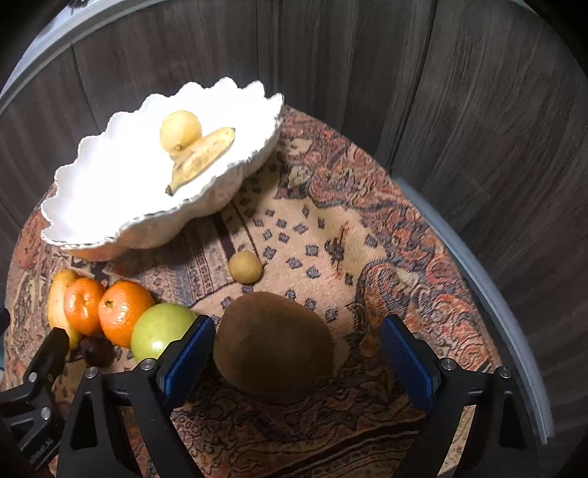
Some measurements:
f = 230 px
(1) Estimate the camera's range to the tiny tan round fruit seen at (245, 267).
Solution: 145 millimeters
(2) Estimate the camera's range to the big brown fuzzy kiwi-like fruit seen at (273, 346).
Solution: 93 millimeters
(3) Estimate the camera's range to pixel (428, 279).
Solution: 151 millimeters
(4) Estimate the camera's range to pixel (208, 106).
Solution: 245 millimeters
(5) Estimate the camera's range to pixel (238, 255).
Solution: 148 millimeters
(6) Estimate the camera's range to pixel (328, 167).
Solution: 224 millimeters
